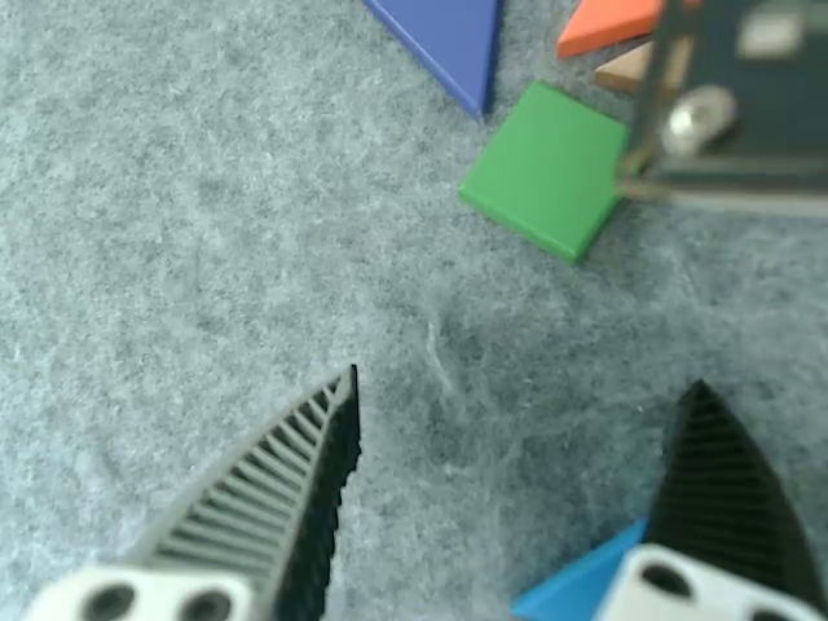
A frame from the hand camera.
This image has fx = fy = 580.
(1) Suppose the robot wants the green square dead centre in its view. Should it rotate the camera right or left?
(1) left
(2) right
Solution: 2
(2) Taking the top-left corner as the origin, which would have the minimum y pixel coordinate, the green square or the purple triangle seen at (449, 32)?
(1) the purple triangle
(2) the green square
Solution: 1
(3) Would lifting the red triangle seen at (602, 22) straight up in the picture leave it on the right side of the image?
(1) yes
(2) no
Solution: 1
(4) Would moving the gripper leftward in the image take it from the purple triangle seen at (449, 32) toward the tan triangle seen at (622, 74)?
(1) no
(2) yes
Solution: 1
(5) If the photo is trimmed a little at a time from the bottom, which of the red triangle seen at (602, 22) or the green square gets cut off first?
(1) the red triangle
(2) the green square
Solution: 2
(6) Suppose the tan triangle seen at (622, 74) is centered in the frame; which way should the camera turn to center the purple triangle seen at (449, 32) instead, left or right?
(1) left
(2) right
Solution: 1
